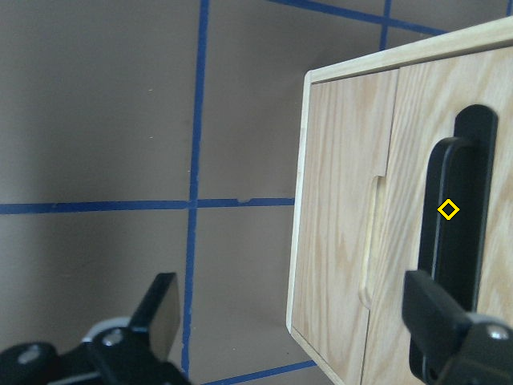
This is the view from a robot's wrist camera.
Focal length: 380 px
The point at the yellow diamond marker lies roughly 13.3 cm from the fingertips.
